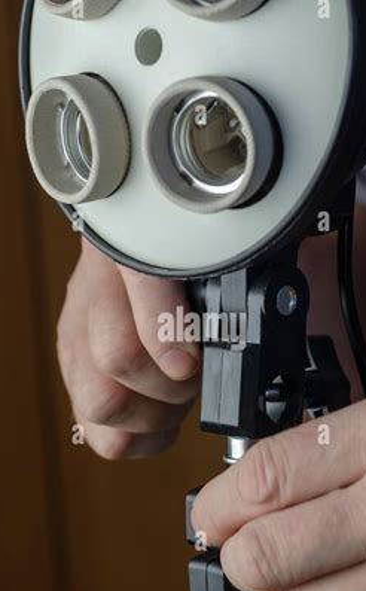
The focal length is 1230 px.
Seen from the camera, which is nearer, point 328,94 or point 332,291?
point 328,94

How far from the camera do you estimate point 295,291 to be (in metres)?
0.40

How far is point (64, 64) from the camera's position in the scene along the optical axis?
0.42 meters

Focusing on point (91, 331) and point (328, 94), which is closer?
point (328, 94)

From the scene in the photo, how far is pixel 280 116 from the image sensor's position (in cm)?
38

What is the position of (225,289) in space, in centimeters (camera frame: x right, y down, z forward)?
(1, 0, 40)

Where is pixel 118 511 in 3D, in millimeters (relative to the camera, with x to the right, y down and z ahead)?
(-52, 171, 969)

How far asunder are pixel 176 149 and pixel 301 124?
0.04 m

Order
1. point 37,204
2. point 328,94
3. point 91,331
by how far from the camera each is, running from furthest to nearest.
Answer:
point 37,204 > point 91,331 > point 328,94

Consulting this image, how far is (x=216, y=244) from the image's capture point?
392 millimetres

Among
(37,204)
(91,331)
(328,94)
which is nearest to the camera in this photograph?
(328,94)

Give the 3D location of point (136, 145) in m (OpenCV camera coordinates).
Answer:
(-0.02, -0.05, 0.40)

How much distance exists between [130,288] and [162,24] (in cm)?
10

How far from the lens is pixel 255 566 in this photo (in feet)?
1.27

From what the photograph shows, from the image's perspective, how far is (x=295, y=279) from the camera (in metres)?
0.40

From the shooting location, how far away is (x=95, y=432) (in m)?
0.55

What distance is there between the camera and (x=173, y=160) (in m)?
0.40

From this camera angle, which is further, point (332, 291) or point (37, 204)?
point (37, 204)

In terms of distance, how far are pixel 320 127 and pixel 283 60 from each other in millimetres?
24

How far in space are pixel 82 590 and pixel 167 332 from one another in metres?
0.60

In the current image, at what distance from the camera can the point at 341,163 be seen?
37cm

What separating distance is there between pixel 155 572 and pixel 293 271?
2.04 ft
